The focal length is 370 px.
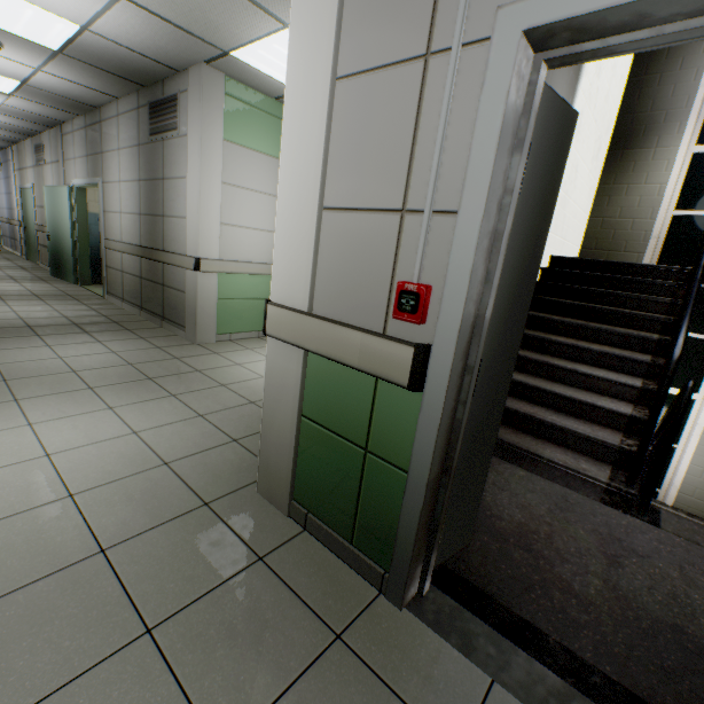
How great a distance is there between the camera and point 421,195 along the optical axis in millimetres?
1316

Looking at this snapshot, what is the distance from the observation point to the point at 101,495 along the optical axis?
6.50ft

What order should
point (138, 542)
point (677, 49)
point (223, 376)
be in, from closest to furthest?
point (138, 542) → point (223, 376) → point (677, 49)

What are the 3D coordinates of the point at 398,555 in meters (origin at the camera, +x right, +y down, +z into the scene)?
(0.19, 0.85, 1.54)

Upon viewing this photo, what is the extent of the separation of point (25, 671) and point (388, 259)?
6.11 ft

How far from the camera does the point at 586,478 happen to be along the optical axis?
102 inches

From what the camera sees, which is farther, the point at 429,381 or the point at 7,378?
the point at 7,378

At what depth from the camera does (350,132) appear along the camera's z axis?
4.87ft

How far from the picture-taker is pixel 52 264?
28.2 feet

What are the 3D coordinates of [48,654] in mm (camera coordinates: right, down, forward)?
(-1032, 1027, 1236)

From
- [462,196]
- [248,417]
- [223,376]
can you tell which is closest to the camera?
[462,196]

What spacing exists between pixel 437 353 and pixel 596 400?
2.46 metres

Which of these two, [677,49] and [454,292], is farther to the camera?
[677,49]

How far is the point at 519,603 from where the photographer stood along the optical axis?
1.69 metres

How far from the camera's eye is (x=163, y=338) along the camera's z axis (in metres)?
4.98

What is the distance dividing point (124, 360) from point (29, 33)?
12.1 ft

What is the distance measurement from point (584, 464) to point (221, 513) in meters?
2.49

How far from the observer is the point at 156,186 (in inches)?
204

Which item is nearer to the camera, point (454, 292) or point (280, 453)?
point (454, 292)

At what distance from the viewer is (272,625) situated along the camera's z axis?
1.44 meters

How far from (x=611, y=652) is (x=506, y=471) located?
1.32 metres

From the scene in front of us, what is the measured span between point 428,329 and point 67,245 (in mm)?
9539

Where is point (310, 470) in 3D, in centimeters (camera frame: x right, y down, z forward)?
(-22, 61, 189)
